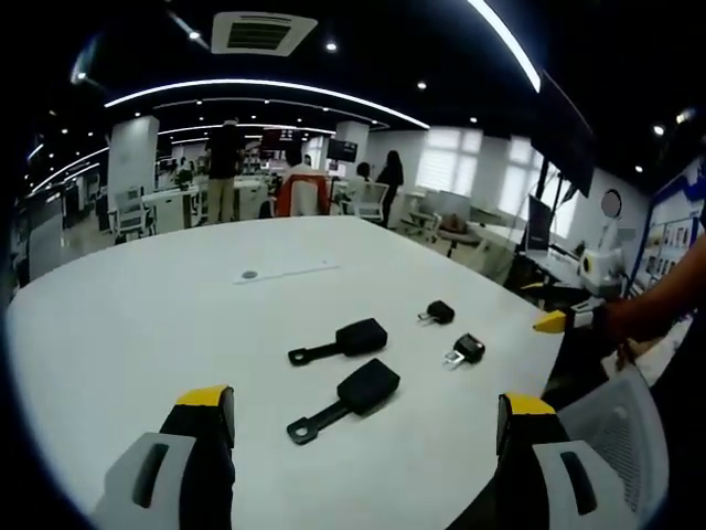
Which has the larger distance to the camera, the point at (503, 171) or the point at (412, 253)? point at (503, 171)
Quick one: depth of the point at (359, 187), in metres? Just the number. 3.25
How far from the camera would you say the point at (521, 151) is, in metres? Just the number. 3.18
How far is the point at (259, 235) from me, looking through this camera, in metres? Just the number. 0.78
